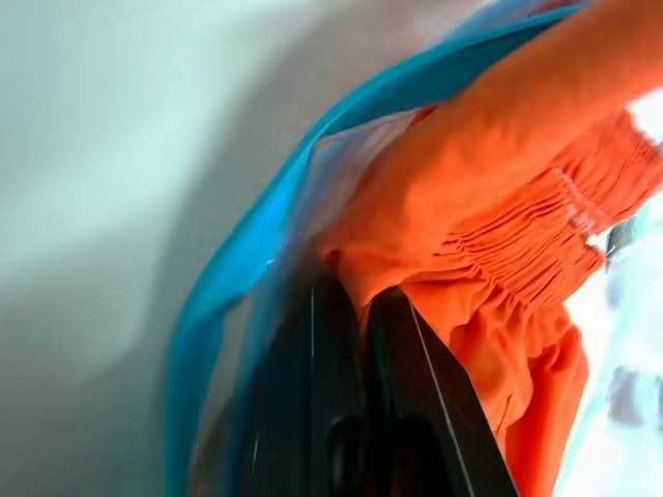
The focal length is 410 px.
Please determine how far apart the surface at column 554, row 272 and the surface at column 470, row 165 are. about 7.3 centimeters
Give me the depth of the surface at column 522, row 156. about 8.0 centimeters
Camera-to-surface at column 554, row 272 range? about 12.9 centimeters
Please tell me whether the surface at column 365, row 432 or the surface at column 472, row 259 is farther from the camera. the surface at column 472, row 259
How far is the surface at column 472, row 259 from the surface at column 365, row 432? about 6.4 centimeters
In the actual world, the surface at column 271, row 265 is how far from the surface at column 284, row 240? about 0.5 centimeters
